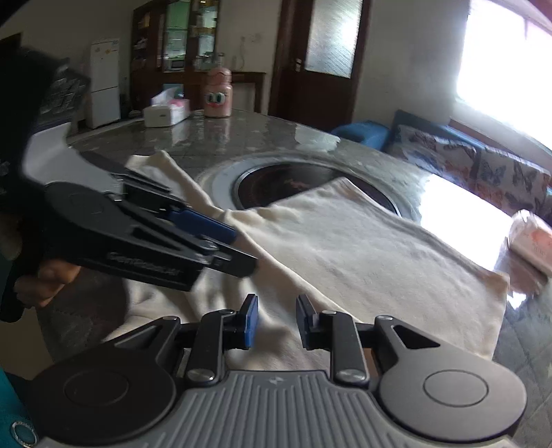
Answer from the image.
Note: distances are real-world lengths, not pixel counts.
* **the spot at pixel (x=295, y=52) → the spot at pixel (x=178, y=437) length:** 2.742 m
* **distant one of the spot at pixel (x=295, y=52), the spot at pixel (x=178, y=437):** the spot at pixel (x=295, y=52)
* **nearest pick (the spot at pixel (x=151, y=43), the spot at pixel (x=282, y=152)):** the spot at pixel (x=282, y=152)
* **distance from camera to the spot at pixel (x=135, y=73):** 3.106 m
* **depth reading for the spot at pixel (x=127, y=131):** 0.526 m
* **the spot at pixel (x=241, y=134) depth estimate:** 0.534 m
* **dist the spot at pixel (x=135, y=73) to the spot at pixel (x=151, y=43):** 0.587 m
* **3D dist the spot at pixel (x=282, y=152) to the spot at pixel (x=241, y=134):** 0.136 m
